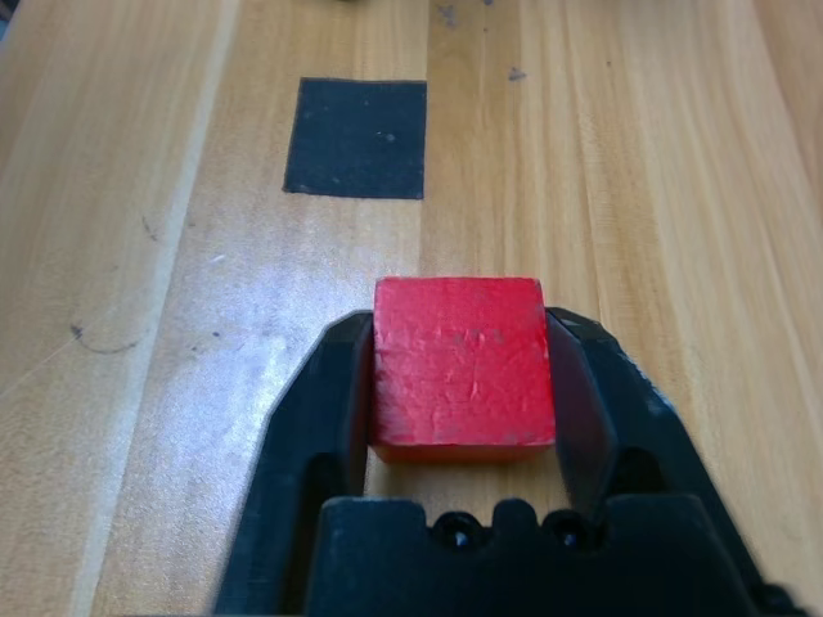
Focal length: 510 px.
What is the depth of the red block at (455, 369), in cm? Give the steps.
Real span ≈ 3.9 cm
Edge pixels: (376, 369), (548, 369)
Apparent span = 548 − 376 = 172 px
Depth = focal length × real span / apparent span = 510 × 3.9 / 172 = 11.6 cm
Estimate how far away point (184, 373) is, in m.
0.155
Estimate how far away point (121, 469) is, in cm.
14.3
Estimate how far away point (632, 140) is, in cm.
19.2
